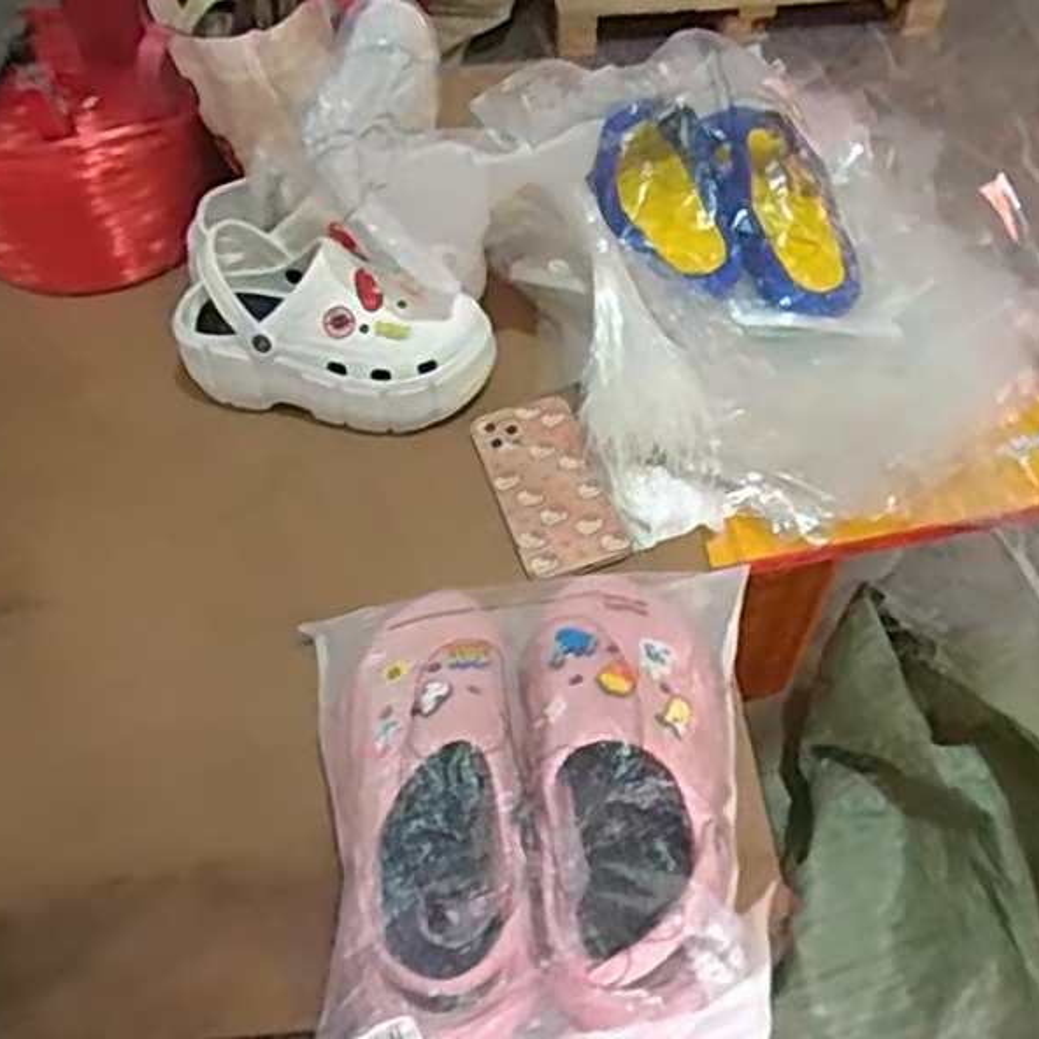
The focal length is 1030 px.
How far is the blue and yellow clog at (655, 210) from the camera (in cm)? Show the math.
Edges: (650, 100), (713, 294)
True size ≈ 17.2 cm
Apparent size = √((713 − 650)² + (294 − 100)²) = 204 px
Depth = focal length × true size ÷ apparent size = 1030 × 17.2 ÷ 204 = 86.8 cm
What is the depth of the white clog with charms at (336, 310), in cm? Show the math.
Edges: (188, 233), (494, 367)
True size ≈ 27.4 cm
Apparent size = √((494 − 188)² + (367 − 233)²) = 334 px
Depth = focal length × true size ÷ apparent size = 1030 × 27.4 ÷ 334 = 84.5 cm
